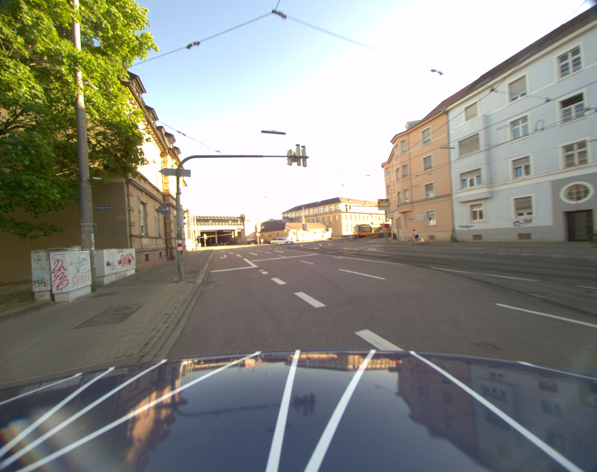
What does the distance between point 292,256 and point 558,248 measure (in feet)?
63.9

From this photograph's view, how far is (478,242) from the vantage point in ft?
74.1

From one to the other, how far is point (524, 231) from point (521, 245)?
1832mm

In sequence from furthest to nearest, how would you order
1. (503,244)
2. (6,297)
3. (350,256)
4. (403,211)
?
(403,211) > (503,244) > (350,256) > (6,297)

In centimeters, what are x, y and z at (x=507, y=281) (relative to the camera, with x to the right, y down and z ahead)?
(621, 137, 660)

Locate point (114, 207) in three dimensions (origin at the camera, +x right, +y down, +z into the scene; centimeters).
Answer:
(-974, -148, 1181)

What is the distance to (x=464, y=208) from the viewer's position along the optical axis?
2370cm

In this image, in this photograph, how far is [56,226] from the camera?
36.1 feet

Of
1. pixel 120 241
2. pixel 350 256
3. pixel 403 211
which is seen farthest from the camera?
pixel 403 211

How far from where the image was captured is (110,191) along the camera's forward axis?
1176cm

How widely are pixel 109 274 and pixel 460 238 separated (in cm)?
2966

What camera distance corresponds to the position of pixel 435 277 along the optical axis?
762cm

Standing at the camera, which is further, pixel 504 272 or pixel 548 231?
pixel 548 231

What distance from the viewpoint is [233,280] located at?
1006cm

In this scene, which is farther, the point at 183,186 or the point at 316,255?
the point at 183,186

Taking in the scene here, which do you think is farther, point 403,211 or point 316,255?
point 403,211

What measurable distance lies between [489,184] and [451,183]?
4.08 metres

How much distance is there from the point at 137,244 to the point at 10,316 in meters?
8.39

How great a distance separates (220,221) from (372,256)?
72407 mm

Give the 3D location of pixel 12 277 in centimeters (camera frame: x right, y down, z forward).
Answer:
(-1352, 196, 1047)

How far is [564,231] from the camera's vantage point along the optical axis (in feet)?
55.9

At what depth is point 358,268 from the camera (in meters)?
10.9

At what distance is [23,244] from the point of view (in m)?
10.1
